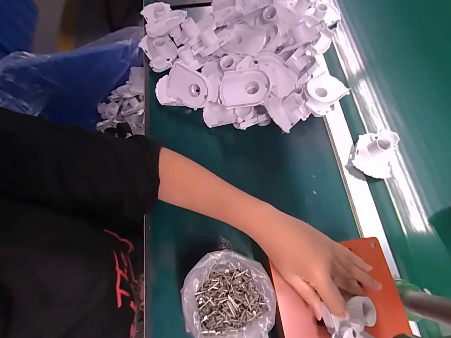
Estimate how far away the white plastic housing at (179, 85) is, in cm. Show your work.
Edge pixels: (156, 86), (209, 86)
Actual size ≈ 10.4 cm
Size in the image = 209 - 156 = 53 px
Focal length ≈ 230 px
Depth = focal length · actual size / size in the image = 230 · 10.4 / 53 = 45.1 cm
